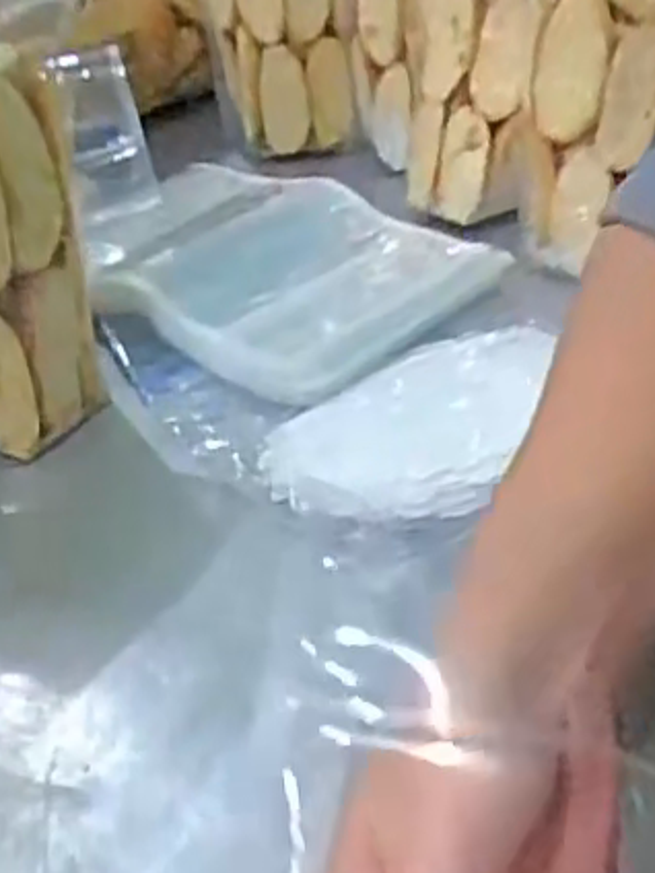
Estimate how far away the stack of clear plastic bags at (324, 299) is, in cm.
77.6
